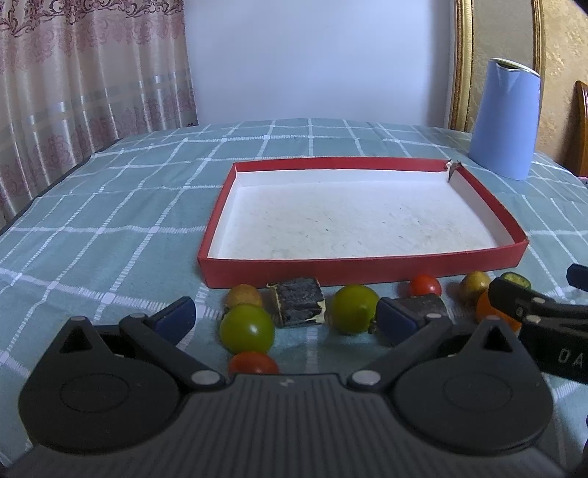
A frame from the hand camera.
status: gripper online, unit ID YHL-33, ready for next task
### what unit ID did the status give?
Unit ID YHL-33

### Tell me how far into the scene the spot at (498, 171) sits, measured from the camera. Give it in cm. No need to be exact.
Depth: 40 centimetres.

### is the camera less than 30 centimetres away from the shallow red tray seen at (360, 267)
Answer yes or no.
Yes

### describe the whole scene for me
A table with a checked blue-grey cloth holds an empty white tray with a red rim, and a blue jug stands behind it on the right. Small round fruit or vegetables in green, red, orange and brown lie in front of the tray along with a couple of dark blocks. Black gripper parts fill the near edge, and a patterned curtain hangs at the back left.

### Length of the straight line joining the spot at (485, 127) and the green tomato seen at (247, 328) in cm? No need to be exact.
roughly 54 centimetres

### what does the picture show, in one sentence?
A black gripper in front of small colourful produce and a red-rimmed white tray on a checked tablecloth.

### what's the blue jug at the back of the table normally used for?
It's normally used for holding and pouring drinks such as water.

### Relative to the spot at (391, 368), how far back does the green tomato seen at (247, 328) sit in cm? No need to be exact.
Estimated 9 centimetres.

